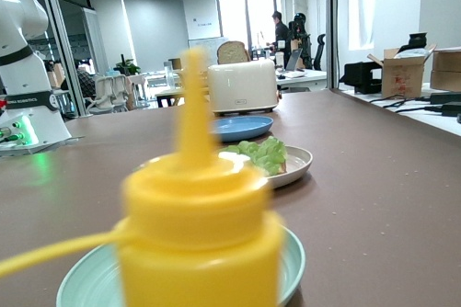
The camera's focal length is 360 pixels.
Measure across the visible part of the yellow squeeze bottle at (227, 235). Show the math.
Physical span ~ 4.3 cm
Endpoints: (129, 235), (282, 235)
Span in pixels = 282 - 129 = 153 px
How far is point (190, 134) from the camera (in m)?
0.090
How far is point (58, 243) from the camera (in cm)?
41.8
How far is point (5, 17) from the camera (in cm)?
84.8
